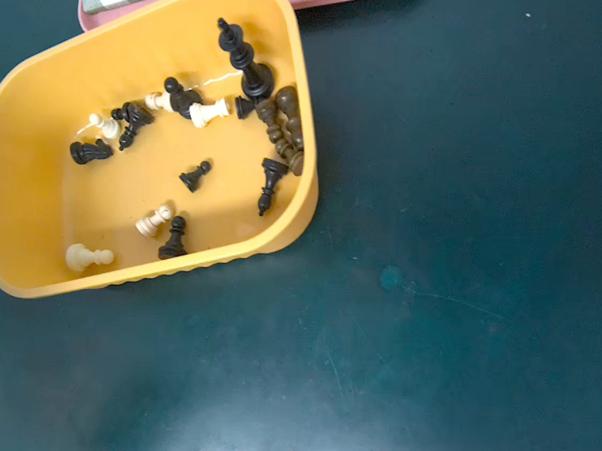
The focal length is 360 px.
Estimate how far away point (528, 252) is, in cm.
22.1
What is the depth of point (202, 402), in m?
0.27
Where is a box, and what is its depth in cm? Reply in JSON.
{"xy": [28, 198], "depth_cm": 28.5}
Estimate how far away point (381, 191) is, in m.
0.25
